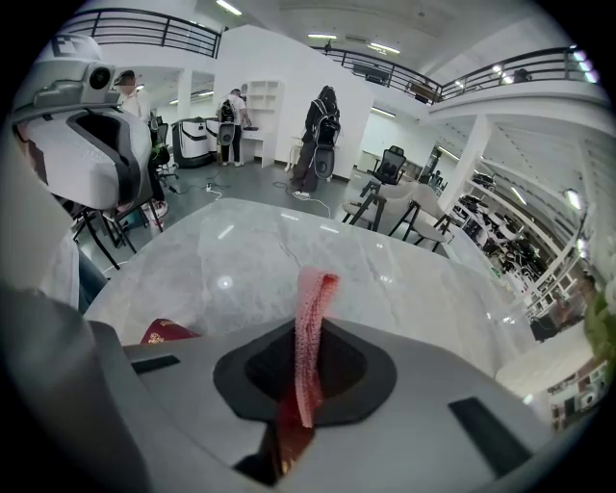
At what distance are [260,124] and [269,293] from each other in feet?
13.260

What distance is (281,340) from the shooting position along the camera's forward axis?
0.236ft

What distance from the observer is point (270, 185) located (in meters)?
2.311

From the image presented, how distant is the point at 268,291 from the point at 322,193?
2.527 metres

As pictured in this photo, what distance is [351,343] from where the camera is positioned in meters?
0.063

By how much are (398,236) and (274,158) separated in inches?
128.08

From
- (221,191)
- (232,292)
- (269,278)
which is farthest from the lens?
(221,191)

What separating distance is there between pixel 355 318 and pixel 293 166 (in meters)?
3.613

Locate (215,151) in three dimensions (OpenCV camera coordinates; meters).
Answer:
(-2.336, -2.296, 2.826)

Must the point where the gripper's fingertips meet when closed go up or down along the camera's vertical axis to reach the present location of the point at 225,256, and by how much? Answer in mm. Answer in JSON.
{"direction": "up", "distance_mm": 37}

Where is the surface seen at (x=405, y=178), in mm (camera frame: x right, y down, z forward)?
(3046, -2132, 3929)

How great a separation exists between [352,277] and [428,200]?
1.586 meters

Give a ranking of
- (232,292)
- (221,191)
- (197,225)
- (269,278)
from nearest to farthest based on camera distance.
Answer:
(232,292), (269,278), (197,225), (221,191)

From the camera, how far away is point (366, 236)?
0.982ft

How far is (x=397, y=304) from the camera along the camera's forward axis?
0.186 metres

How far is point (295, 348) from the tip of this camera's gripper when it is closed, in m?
0.029

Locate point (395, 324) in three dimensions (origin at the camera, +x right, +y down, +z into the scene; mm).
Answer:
(112, 106, 162)

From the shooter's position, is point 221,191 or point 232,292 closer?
point 232,292

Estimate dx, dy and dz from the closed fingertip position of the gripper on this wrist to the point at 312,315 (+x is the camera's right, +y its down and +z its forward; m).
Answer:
(0.008, -0.008, -0.019)

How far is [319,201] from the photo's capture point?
2.198 m

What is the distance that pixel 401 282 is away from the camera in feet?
0.723

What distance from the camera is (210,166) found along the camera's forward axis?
2671 mm

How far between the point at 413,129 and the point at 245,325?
5709 millimetres

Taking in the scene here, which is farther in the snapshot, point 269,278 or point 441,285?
point 441,285

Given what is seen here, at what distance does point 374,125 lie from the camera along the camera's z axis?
348.1 centimetres

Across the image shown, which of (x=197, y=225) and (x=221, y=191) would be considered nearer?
(x=197, y=225)

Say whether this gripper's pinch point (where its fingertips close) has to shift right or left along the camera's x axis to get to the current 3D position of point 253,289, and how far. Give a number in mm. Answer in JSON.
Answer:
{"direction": "left", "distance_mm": 62}
